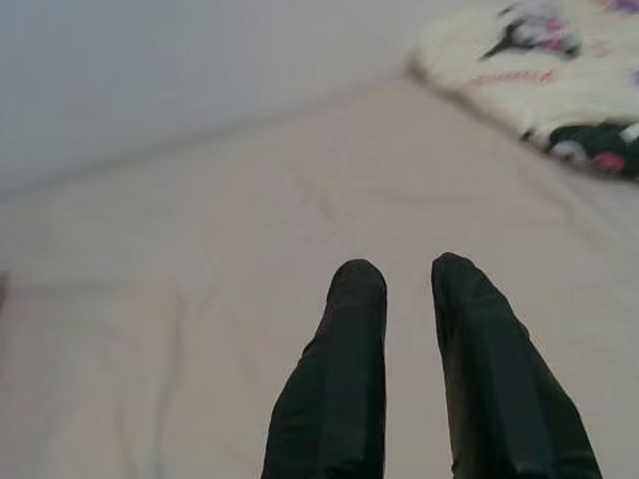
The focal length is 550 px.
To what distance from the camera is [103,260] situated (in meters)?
0.813

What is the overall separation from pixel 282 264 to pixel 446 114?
0.425 m

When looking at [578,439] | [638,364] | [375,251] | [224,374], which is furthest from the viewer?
[375,251]

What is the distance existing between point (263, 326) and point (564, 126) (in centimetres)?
50.5

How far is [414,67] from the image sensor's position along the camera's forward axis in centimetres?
107.9

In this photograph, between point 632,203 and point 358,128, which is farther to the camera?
point 358,128

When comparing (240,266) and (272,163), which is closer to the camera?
(240,266)

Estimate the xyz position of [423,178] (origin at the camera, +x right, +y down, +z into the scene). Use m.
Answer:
(0.158, -0.093, 0.822)

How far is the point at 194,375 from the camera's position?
62.2 centimetres

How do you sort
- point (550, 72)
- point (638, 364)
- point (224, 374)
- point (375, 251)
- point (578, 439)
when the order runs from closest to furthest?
1. point (578, 439)
2. point (638, 364)
3. point (224, 374)
4. point (375, 251)
5. point (550, 72)

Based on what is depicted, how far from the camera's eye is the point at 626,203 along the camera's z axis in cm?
69.0

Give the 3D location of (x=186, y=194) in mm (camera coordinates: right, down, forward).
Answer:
(-214, -73, 895)

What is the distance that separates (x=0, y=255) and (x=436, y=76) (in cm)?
79.0

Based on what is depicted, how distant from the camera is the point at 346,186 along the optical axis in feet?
2.768

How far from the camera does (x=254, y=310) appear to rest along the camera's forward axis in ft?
2.244

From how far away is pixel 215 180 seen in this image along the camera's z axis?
912 mm

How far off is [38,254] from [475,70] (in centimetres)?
77.9

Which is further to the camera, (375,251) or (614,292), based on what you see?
(375,251)

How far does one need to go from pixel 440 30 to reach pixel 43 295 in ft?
2.745

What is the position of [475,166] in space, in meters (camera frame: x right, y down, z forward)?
(0.237, -0.111, 0.816)

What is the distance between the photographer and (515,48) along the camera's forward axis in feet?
3.220

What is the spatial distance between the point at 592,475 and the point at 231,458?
0.518 metres

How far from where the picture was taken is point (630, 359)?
531 millimetres
